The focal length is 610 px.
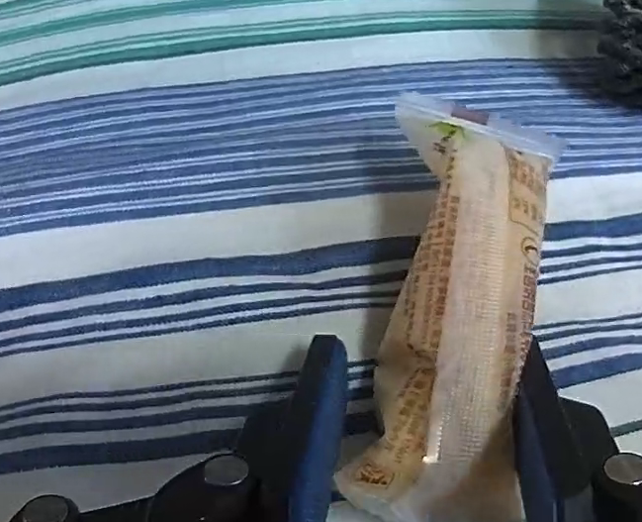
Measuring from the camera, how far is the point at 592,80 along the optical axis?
0.600ft

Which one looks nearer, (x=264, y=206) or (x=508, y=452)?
(x=508, y=452)

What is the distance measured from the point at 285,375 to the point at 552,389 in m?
0.056

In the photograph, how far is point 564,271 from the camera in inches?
5.69

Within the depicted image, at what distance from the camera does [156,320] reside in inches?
5.38

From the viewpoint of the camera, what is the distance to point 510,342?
0.362ft

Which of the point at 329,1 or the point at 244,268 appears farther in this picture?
the point at 329,1

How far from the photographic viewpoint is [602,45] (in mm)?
162

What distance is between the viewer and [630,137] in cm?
17.0

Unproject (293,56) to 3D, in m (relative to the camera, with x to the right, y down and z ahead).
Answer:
(-0.010, -0.062, 0.183)

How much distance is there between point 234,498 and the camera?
0.261 feet

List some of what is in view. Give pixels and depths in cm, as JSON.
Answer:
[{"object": "round striped table", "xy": [81, 187], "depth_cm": 15.5}, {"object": "tan snack wrapper", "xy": [472, 336], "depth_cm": 11.0}]

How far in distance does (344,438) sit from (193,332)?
0.133 feet

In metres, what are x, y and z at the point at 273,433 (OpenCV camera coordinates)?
(-0.008, 0.028, 0.096)

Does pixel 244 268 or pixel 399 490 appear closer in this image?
pixel 399 490

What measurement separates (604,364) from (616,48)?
95mm

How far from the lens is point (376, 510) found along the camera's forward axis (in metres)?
0.110

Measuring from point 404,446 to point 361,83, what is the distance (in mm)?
111
